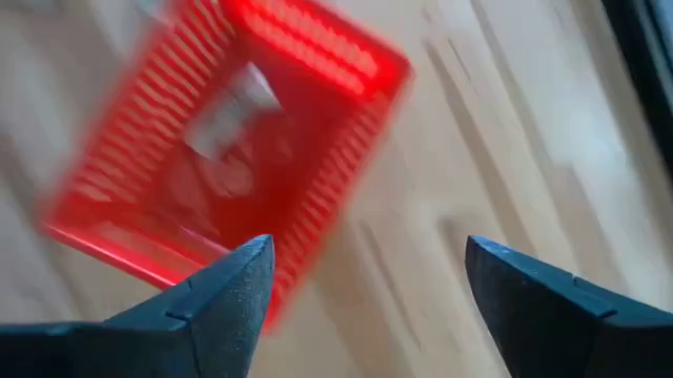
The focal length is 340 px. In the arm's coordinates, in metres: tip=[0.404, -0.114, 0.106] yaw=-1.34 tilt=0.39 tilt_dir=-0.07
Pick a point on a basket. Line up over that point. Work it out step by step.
Basket: at (227, 158)
Going straight down, the gripper lands at: (339, 221)
Error right in the picture ≈ -0.067 m
Error up in the picture ≈ 0.039 m
Picture right, in the arm's axes = (cos(yaw), sin(yaw)) = (cos(-1.34), sin(-1.34)) = (0.229, -0.973)
Picture up, in the arm's axes = (-sin(yaw), cos(yaw)) = (0.973, 0.229)
Move = error right × picture right + error up × picture up = -0.067 × (0.229, -0.973) + 0.039 × (0.973, 0.229) = (0.023, 0.074) m
Goal = tip + move = (0.404, -0.114) + (0.023, 0.074) = (0.427, -0.040) m
Distance to move = √(0.023² + 0.074²) = 0.077 m
Lined up before the move (within 0.02 m)? 0.077 ≥ 0.02, so no
